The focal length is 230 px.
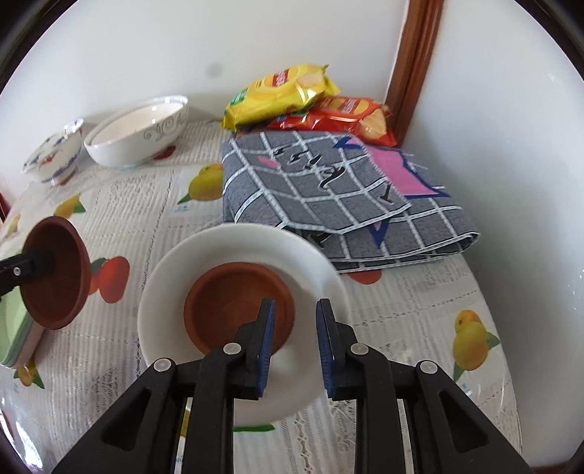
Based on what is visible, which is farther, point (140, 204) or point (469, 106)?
point (469, 106)

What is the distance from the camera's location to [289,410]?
8.7cm

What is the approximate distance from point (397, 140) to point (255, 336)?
555 millimetres

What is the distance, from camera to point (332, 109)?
1.038 ft

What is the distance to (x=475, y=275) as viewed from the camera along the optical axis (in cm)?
31.2

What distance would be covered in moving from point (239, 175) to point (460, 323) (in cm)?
26.1

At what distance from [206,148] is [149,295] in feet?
0.912

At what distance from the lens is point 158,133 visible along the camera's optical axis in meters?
0.258

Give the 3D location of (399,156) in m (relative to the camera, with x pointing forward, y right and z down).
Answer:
(0.268, 0.142, -0.108)

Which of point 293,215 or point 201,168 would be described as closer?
point 293,215

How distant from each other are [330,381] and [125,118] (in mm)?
511

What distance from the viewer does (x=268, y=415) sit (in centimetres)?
8.4

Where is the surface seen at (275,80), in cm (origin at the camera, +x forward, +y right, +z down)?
(30.8, -2.8, -25.4)

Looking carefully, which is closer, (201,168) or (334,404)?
(334,404)

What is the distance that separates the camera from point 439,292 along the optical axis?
0.637ft

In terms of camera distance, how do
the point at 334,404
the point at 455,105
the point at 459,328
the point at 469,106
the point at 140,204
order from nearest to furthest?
the point at 334,404 → the point at 459,328 → the point at 140,204 → the point at 469,106 → the point at 455,105

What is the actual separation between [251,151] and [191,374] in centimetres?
22.9

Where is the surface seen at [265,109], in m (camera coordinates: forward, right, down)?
(0.306, -0.040, -0.192)

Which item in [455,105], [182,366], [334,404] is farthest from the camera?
[455,105]

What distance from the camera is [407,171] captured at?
250 mm

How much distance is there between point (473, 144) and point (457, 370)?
0.360 metres

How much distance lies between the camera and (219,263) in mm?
149

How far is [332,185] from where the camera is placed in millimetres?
236
